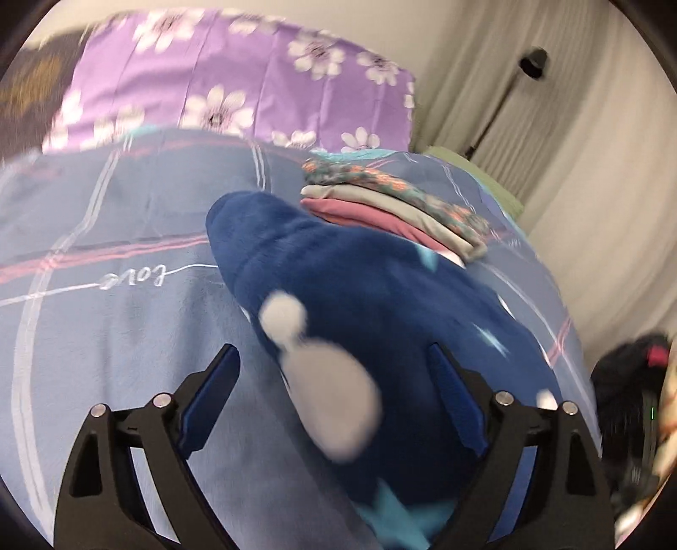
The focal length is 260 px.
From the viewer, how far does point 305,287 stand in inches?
5.22

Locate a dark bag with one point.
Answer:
(626, 381)

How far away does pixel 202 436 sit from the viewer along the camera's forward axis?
0.068m

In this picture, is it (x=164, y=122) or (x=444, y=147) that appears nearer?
(x=164, y=122)

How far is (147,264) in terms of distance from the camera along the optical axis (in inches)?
7.69

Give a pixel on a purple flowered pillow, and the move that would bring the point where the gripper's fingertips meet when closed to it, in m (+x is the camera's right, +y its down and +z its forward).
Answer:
(236, 76), offset (-0.324, -0.692, 0.499)

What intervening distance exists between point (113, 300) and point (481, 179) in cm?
115.1

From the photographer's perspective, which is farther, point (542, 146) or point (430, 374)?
point (542, 146)

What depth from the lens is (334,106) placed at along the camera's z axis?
857 mm

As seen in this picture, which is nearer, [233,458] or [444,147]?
[233,458]

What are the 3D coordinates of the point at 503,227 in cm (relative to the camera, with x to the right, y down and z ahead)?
(55.0, -15.6, 71.4)

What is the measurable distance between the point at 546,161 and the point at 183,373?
133.0 centimetres

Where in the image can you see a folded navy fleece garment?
(360,288)

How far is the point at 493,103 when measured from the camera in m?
0.909

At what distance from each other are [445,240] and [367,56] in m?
1.054

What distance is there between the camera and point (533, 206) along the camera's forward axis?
885 mm

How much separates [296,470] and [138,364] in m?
0.124

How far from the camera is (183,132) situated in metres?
0.462

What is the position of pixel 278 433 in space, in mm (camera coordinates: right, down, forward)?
(-36, 99, 140)

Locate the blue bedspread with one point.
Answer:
(105,317)

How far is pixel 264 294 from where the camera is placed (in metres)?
0.137
